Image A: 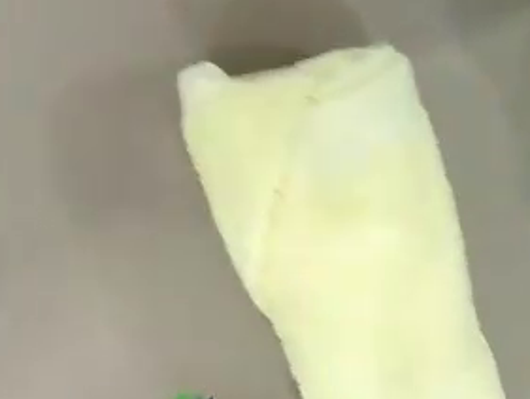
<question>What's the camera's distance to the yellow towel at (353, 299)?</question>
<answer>8.3 in</answer>
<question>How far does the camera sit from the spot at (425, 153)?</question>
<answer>8.4 in</answer>
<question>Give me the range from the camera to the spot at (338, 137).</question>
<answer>7.9 in</answer>
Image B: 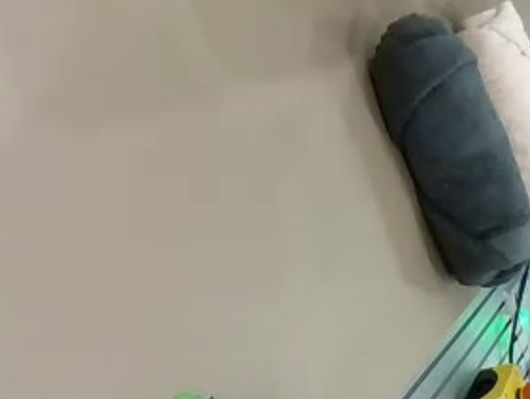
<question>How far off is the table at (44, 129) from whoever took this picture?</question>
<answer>11.2 in</answer>
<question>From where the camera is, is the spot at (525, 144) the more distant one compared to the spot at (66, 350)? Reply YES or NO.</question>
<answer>YES</answer>
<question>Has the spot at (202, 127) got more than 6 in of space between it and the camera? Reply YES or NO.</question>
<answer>YES</answer>
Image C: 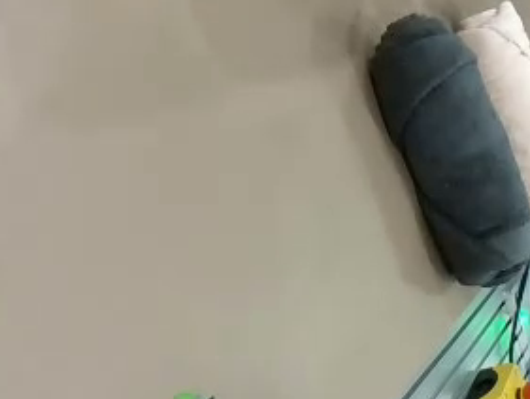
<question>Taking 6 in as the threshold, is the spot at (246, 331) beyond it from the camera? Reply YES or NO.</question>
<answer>YES</answer>
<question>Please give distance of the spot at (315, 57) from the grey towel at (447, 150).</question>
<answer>4.6 in</answer>
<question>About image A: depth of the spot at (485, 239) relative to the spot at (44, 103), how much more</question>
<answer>1.5 in</answer>
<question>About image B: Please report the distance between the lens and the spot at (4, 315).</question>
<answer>9.9 in</answer>
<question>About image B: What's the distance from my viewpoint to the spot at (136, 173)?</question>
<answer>12.5 in</answer>
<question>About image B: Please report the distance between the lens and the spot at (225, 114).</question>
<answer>14.7 in</answer>
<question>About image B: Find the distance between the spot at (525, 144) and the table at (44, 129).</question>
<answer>18.8 in</answer>
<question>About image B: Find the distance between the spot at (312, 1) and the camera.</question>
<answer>18.6 in</answer>
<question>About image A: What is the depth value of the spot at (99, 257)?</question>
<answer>10.4 in</answer>
